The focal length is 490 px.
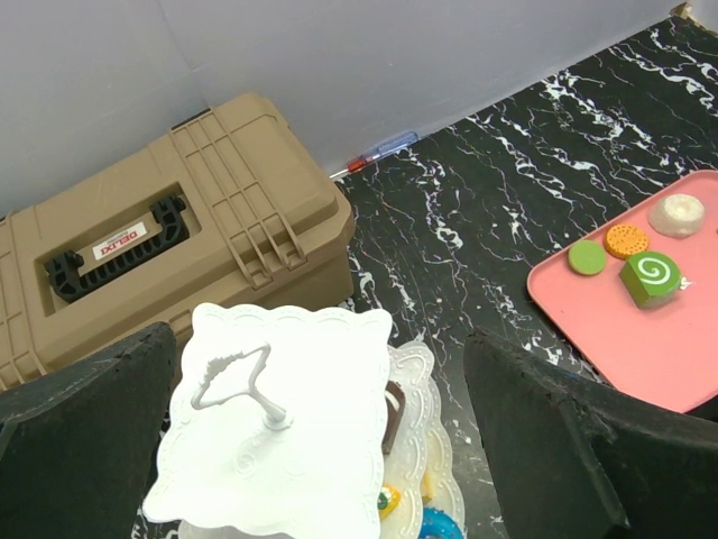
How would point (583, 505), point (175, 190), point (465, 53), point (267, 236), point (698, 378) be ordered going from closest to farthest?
point (583, 505), point (267, 236), point (175, 190), point (698, 378), point (465, 53)

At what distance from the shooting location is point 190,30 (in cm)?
53.0

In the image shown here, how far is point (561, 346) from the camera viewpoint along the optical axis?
576 mm

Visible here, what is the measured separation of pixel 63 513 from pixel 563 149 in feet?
2.49

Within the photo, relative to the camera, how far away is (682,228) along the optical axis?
2.000 ft

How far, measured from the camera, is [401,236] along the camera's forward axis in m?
0.68

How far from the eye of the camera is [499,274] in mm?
634

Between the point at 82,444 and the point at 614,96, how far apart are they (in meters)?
0.85

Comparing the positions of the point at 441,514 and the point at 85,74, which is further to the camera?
the point at 85,74

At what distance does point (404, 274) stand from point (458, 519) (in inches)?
11.71

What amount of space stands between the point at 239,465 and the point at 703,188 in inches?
26.24

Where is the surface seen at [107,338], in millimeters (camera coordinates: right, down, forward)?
(-235, 64, 435)

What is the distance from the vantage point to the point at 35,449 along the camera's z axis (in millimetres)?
73

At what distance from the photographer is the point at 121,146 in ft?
1.92

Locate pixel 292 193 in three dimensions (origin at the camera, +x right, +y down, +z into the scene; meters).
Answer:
(-0.065, -0.073, 0.466)

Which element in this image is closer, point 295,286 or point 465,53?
point 295,286

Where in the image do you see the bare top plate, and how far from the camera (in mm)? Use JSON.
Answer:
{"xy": [309, 449], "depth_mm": 302}

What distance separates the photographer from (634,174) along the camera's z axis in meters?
0.68
